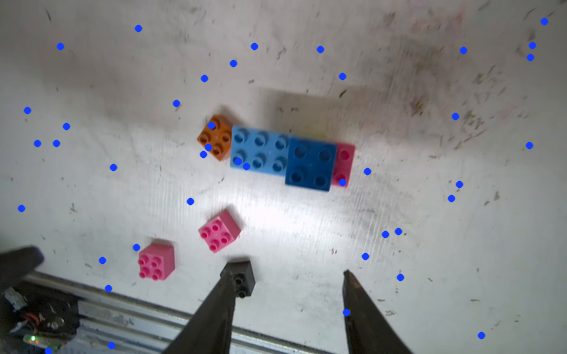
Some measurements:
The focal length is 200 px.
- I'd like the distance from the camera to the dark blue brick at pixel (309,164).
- 0.14 meters.
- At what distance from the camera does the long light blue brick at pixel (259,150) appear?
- 0.16 meters.
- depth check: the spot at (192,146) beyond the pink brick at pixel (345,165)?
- Yes.
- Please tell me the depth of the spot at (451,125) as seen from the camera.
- 0.19 meters.
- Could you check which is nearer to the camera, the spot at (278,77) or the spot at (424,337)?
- The spot at (278,77).
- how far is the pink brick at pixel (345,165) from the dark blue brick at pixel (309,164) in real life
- 0.04 meters.
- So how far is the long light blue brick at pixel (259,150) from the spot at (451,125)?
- 0.19 meters.
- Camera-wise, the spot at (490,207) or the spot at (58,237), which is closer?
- The spot at (490,207).
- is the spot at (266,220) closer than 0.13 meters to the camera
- No.
